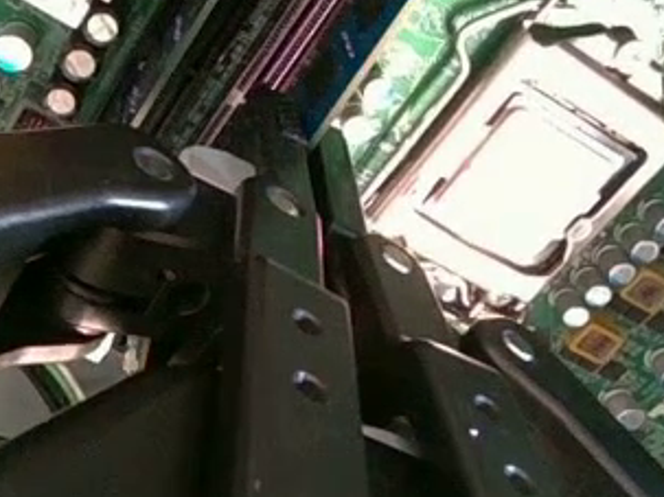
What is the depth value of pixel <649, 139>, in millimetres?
192 mm.
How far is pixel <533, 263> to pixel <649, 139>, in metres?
0.04 m.
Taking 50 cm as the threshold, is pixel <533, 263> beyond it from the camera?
Nope.
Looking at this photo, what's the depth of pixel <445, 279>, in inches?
8 in.
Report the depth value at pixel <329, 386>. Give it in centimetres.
9 cm.
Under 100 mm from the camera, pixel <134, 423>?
Yep.
